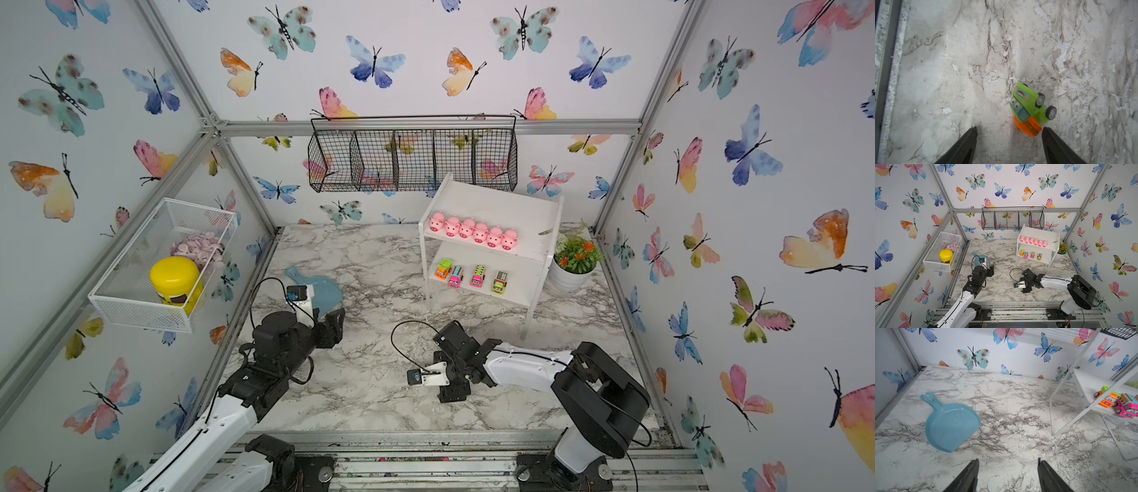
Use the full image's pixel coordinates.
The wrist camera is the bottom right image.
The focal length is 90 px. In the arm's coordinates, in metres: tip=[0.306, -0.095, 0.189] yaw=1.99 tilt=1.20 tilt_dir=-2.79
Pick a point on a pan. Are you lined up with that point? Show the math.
Pan: at (951, 427)
Going straight down, the gripper lands at: (994, 483)
Gap right in the picture ≈ -0.145 m
Gap up in the picture ≈ 0.129 m
Picture right, in the arm's axes = (cos(yaw), sin(yaw)) = (cos(1.99), sin(1.99)) = (-0.407, 0.913)
Picture up, in the arm's axes = (-sin(yaw), cos(yaw)) = (-0.913, -0.407)
Move = gap right · picture right + gap up · picture up = -0.145 · (-0.407, 0.913) + 0.129 · (-0.913, -0.407) = (-0.059, -0.185) m
Target = tip + move = (0.306, -0.095) + (-0.059, -0.185) = (0.247, -0.280) m
Distance to move = √((-0.059)² + (-0.185)²) = 0.194 m
Lined up (within 0.02 m)? 0.194 ≥ 0.02, so no
